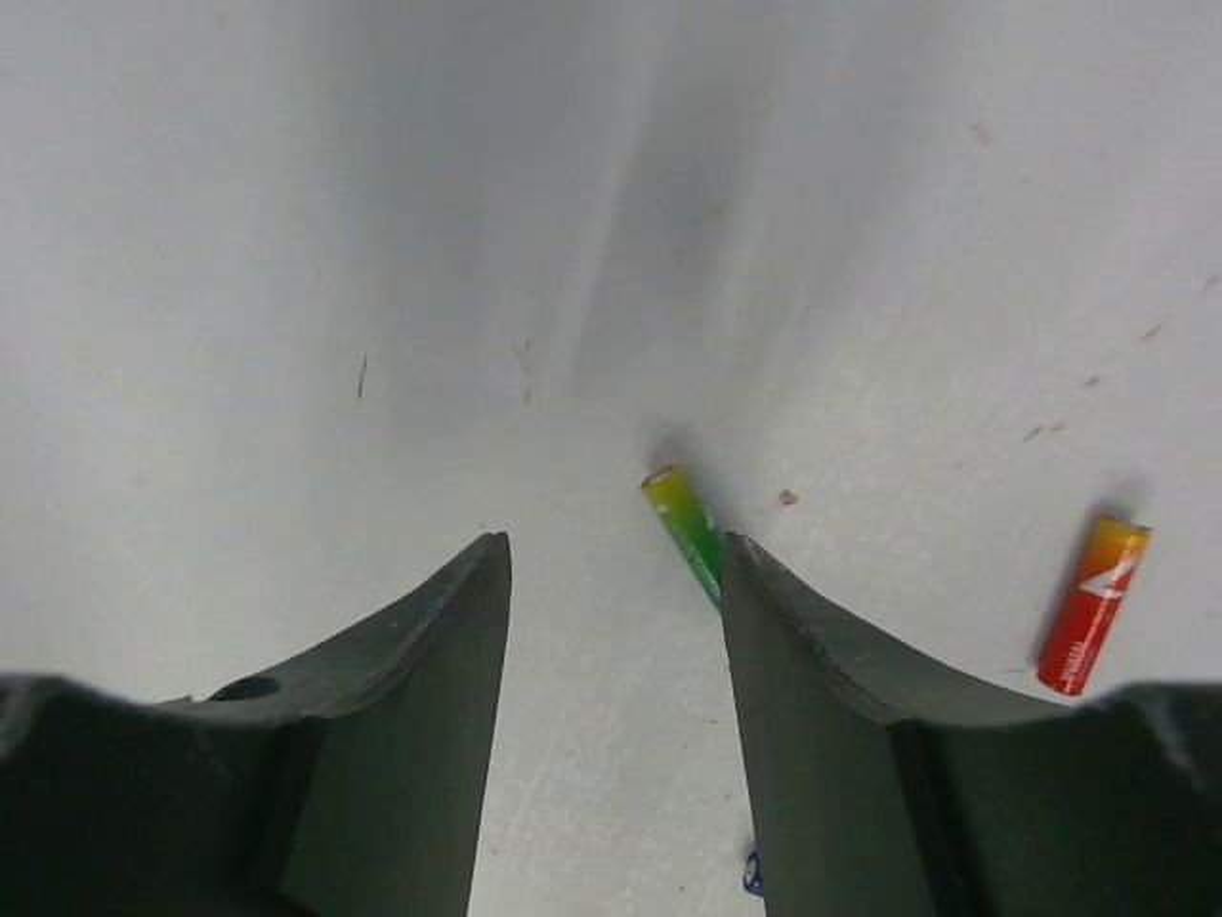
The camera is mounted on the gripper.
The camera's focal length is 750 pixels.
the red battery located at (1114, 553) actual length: 0.042 meters
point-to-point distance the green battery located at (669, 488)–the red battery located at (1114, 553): 0.100 meters
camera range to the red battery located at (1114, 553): 0.165 meters
